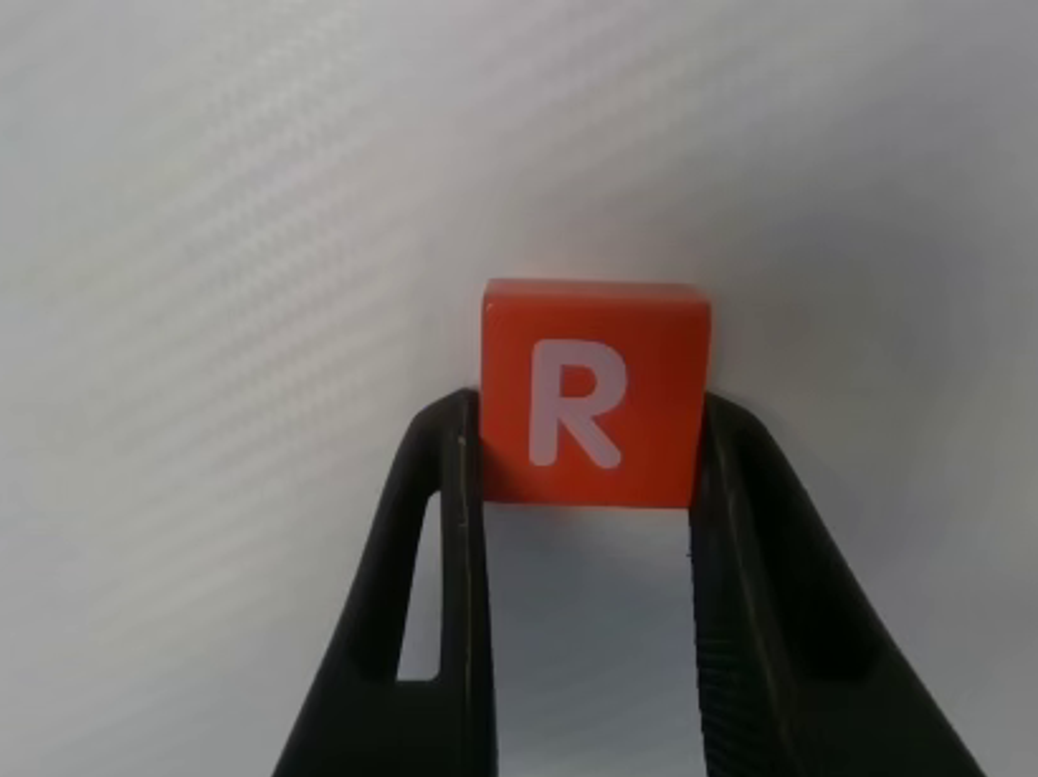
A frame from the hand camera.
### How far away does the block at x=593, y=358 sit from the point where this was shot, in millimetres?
Depth: 106 mm.

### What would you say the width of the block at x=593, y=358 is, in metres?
Approximately 0.029 m.

